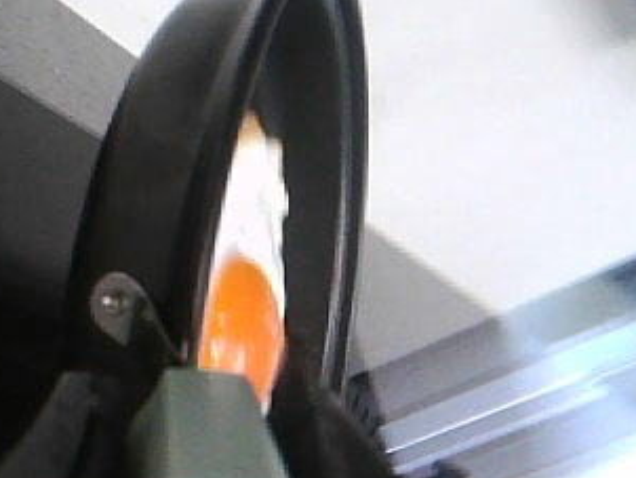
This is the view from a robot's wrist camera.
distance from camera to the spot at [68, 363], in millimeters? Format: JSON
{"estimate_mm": 147}
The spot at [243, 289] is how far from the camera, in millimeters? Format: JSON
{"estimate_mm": 243}
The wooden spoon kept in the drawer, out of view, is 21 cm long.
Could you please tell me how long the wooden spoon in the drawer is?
The wooden spoon is 21 cm long.
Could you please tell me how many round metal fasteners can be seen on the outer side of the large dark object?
One
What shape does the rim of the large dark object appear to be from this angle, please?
A narrow oval
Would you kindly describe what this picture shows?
A black pan-like vessel is seen tilted at close range with a white and orange item resembling a fried egg inside, against a pale background.
